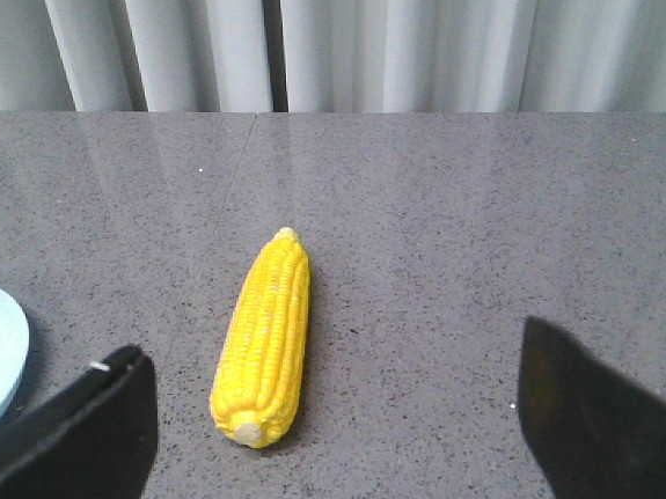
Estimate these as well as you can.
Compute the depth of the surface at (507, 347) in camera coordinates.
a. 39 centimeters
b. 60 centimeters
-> a. 39 centimeters
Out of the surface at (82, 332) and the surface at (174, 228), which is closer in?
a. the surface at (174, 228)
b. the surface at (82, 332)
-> b. the surface at (82, 332)
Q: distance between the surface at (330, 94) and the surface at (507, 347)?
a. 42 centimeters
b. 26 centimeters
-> a. 42 centimeters
